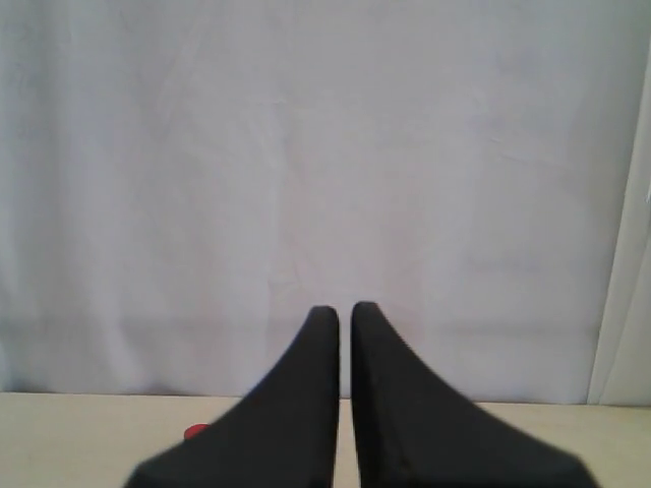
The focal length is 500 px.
Of the surface at (102, 17) and the surface at (194, 372), the more remote from the camera is the surface at (194, 372).
Relative to the camera, the surface at (299, 41) sits at a depth of six hundred forty-one millimetres.
From the viewpoint of this photo, the surface at (359, 287) is seven hundred eleven millimetres away.
